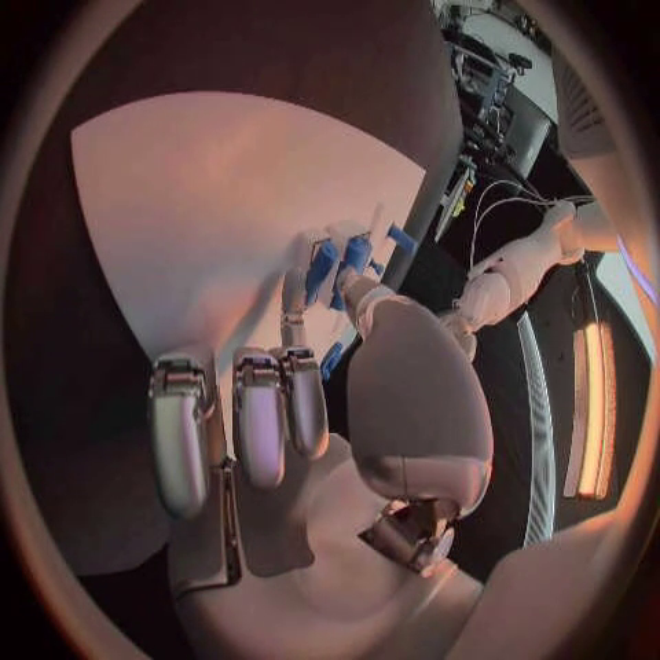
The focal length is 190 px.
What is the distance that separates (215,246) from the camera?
0.080 m

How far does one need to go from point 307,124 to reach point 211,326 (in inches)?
4.35

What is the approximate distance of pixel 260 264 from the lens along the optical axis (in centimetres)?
11.1

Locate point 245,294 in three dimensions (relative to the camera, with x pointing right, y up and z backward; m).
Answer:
(-0.052, 0.018, -0.114)

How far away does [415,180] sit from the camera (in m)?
0.237

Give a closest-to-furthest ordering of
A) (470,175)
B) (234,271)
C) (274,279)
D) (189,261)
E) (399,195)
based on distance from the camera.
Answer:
(189,261), (234,271), (274,279), (399,195), (470,175)

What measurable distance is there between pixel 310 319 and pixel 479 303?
33.5 centimetres

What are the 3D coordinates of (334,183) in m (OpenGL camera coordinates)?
(0.007, 0.086, -0.120)

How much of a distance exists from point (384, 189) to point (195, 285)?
0.194 m

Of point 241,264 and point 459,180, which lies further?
point 459,180

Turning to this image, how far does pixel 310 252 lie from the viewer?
125mm

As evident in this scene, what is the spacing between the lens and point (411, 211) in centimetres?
30.7

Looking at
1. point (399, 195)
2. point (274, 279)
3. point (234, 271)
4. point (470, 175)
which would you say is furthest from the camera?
point (470, 175)

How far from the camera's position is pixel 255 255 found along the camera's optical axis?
103 mm

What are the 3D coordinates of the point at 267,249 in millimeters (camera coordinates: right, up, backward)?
(-36, 40, -109)

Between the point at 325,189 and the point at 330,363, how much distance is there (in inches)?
11.40

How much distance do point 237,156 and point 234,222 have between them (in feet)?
0.087

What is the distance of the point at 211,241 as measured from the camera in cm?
7.7

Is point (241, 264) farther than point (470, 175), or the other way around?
point (470, 175)

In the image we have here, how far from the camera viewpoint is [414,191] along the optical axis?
0.841 ft

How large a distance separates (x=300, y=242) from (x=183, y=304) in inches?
3.33

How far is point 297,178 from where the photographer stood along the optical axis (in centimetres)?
9.5

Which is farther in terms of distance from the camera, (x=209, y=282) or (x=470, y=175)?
(x=470, y=175)
